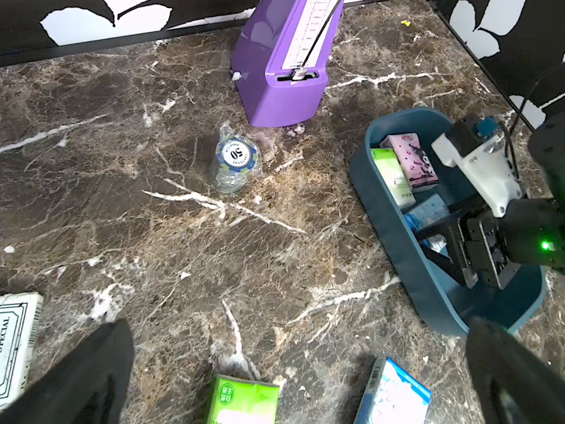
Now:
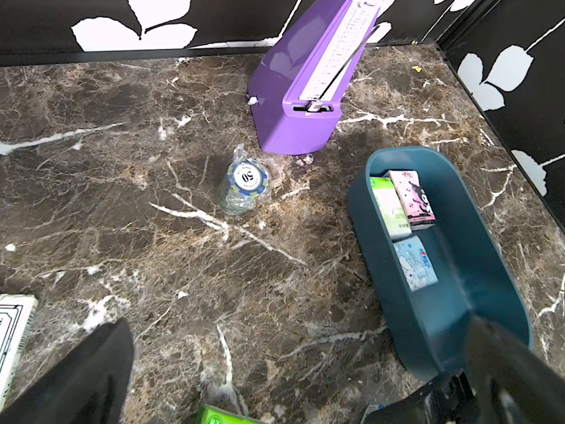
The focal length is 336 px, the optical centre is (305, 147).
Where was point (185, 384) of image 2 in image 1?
[197, 358]
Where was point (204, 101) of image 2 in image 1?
[187, 83]
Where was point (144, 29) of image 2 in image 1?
[116, 14]
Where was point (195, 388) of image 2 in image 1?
[206, 361]
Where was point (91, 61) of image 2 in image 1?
[66, 55]
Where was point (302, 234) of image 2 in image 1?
[299, 204]
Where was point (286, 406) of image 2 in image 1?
[297, 367]
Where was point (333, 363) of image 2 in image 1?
[339, 323]
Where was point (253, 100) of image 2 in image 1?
[237, 76]
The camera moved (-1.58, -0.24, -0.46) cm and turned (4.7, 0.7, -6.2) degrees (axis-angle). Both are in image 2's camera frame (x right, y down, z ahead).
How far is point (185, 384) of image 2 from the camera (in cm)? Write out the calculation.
In image 1: (197, 358)
Lens distortion: small, but non-square pixels can throw off triangulation
Depth by eye: about 27.0 cm
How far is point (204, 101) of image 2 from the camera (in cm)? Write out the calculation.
In image 1: (187, 83)
Lens distortion: small
With the camera's turn undone = (187, 83) rotated by (-4.7, -0.7, 6.2) degrees = (190, 99)
Shift in x = 190 - 204 = -14 px
Pixels from centre = 190 - 305 = -115 px
Depth = (focal length * move right - pixels from centre * move ahead) / shift = (336 * (-1.58) - (-115) * (-0.46)) / (-14) = (-530.88 - 52.9) / (-14) = -583.78 / (-14) = 41.7 cm
